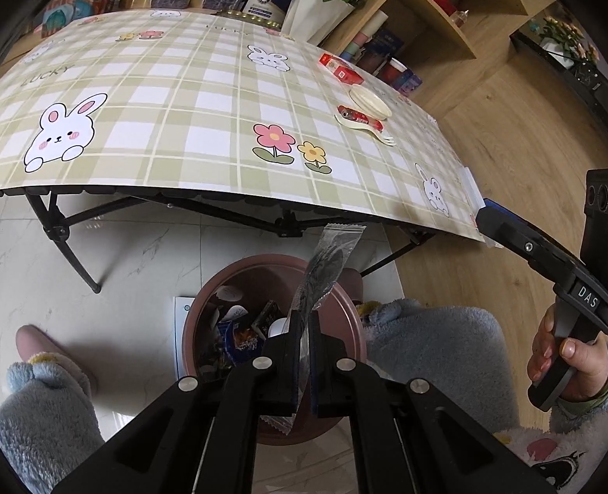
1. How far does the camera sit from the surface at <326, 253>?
14.5 centimeters
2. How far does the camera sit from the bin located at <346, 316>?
36.1 centimeters
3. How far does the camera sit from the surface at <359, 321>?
35.4 centimeters
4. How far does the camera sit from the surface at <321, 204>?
19.3 centimeters
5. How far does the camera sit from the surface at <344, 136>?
26.8 centimeters
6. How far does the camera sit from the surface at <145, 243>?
54.8 centimeters
